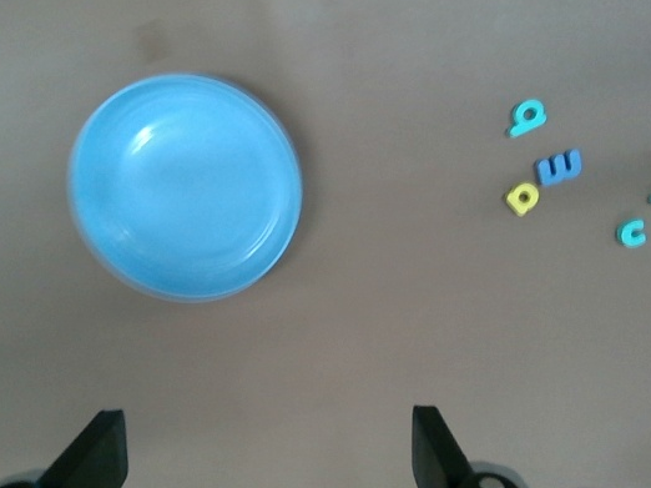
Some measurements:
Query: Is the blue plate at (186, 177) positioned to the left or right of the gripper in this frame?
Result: Left.
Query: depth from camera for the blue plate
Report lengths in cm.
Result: ~43.2 centimetres.
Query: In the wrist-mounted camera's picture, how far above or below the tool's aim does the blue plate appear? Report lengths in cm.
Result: 8.8 centimetres up.
